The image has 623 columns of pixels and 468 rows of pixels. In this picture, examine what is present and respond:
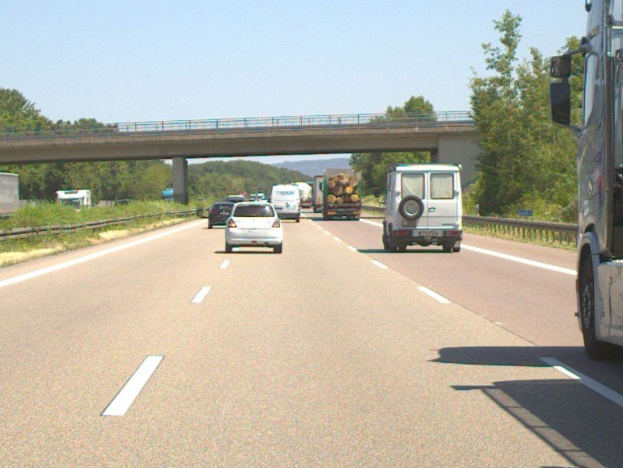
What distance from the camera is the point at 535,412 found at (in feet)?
53.9

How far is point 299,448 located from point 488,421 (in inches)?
88.5

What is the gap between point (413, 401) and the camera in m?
17.4

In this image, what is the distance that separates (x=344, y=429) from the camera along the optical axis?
15134mm

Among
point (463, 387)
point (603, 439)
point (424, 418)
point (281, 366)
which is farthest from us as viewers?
point (281, 366)

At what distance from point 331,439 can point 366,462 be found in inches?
48.6

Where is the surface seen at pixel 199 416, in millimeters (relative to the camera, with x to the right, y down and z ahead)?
(-807, 1304, 16049)

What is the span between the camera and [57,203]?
73527 millimetres

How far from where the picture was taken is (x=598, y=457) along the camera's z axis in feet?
44.7

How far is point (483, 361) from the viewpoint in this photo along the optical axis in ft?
70.8

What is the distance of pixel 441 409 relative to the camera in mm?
16672

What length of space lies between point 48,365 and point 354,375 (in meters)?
3.01

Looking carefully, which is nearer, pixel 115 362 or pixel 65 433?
pixel 65 433

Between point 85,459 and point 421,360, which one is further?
point 421,360

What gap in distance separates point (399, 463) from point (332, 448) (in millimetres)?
830

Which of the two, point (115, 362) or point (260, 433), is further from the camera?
point (115, 362)

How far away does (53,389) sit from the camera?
18.2m

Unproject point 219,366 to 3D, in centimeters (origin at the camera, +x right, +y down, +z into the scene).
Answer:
(-86, 123, 2084)

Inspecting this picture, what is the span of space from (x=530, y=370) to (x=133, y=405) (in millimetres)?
5083

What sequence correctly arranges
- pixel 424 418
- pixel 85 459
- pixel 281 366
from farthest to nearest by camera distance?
pixel 281 366, pixel 424 418, pixel 85 459

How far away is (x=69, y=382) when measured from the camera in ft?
62.3

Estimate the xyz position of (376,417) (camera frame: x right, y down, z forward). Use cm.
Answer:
(46, 130, 1590)

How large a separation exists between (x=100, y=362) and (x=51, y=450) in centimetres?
724
